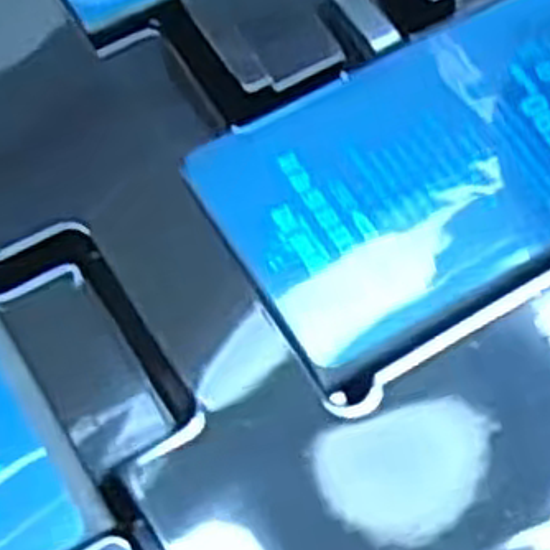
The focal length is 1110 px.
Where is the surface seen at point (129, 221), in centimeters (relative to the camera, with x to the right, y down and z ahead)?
(-2.3, -0.8, 17.1)

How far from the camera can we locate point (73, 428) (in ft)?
0.532

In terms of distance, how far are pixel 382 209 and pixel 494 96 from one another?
1.20 inches

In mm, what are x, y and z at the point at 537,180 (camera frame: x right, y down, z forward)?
(43, -16, 190)

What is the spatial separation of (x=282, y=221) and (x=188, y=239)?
0.055 feet

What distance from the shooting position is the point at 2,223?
0.548ft

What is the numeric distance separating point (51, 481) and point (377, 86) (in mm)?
88

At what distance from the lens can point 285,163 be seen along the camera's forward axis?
0.184 metres

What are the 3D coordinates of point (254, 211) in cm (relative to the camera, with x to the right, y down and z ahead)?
(-0.3, -1.0, 17.9)

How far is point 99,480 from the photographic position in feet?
0.522

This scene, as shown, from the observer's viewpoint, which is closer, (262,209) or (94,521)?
(94,521)

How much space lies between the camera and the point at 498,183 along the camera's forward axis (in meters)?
0.189

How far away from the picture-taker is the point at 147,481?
16.3 centimetres

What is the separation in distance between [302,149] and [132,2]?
1.57 inches

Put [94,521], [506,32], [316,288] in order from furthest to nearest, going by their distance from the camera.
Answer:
[506,32] → [316,288] → [94,521]

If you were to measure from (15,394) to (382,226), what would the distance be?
0.213 ft

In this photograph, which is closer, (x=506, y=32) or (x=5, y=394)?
(x=5, y=394)

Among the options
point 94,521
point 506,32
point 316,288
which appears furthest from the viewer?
point 506,32

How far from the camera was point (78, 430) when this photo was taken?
16.2 centimetres

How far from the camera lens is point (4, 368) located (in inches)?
6.35

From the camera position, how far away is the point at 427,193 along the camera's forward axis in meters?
0.186

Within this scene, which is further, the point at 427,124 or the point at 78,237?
the point at 427,124

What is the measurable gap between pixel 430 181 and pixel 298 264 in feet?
0.091
